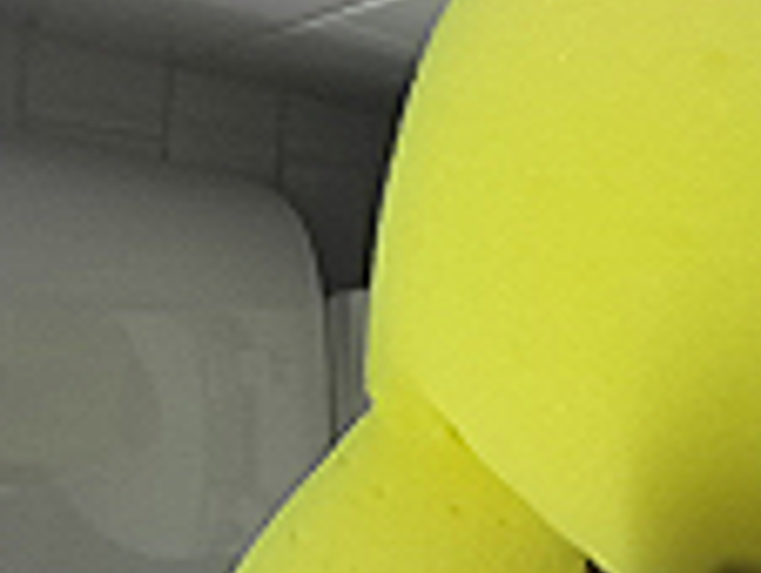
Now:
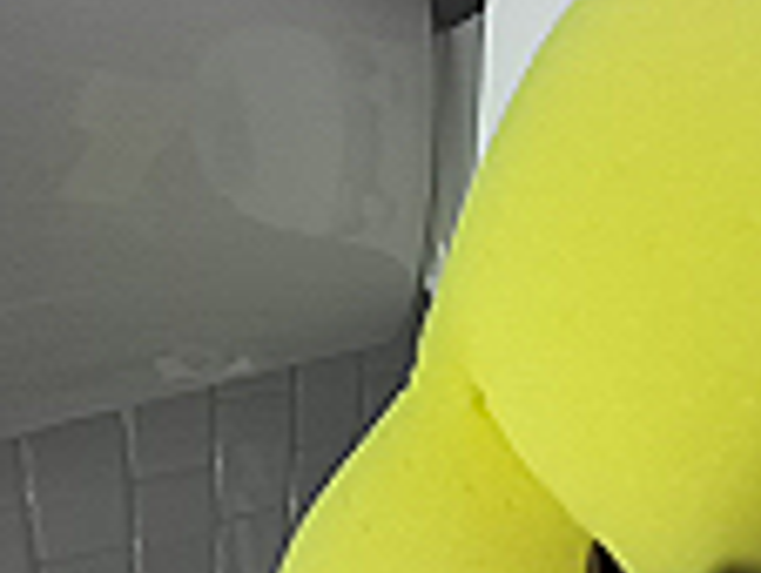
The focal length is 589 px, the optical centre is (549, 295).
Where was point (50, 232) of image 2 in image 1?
out of view
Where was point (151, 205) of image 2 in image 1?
out of view
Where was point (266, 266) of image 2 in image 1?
out of view
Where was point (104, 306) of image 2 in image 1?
out of view
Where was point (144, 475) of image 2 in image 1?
out of view
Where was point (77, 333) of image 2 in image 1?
out of view
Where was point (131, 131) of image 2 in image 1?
out of view
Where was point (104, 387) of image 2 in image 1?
out of view
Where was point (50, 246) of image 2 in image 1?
out of view
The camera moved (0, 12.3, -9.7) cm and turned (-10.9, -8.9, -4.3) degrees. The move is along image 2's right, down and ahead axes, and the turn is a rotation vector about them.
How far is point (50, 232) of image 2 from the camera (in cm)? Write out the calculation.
Same point in image 1: out of view, so can't triangulate
Depth by eye ~ 34.4 cm
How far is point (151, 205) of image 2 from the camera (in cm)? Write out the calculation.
Same point in image 1: out of view, so can't triangulate
Depth by eye ~ 37.1 cm
